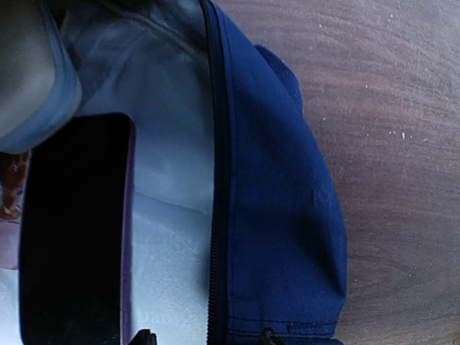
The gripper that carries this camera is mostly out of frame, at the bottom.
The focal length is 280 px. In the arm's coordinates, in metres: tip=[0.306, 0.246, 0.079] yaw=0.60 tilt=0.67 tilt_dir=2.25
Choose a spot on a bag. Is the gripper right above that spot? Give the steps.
Bag: pixel (239, 240)
Going straight down, the gripper lands at: (205, 341)
Offset right in the image ≈ 0.014 m
Offset up in the image ≈ 0.039 m
Image right, in the arm's axes = (cos(yaw), sin(yaw)) = (cos(0.60), sin(0.60)) = (0.825, 0.565)
Image up, in the arm's axes = (-sin(yaw), cos(yaw)) = (-0.565, 0.825)
Move = offset right × image right + offset up × image up = 0.014 × (0.825, 0.565) + 0.039 × (-0.565, 0.825) = (-0.010, 0.040) m
Goal = tip + move = (0.306, 0.246) + (-0.010, 0.040) = (0.296, 0.286) m
Distance to move = √((-0.010)² + 0.040²) = 0.041 m
Lined up (within 0.02 m)? 0.041 ≥ 0.02, so no
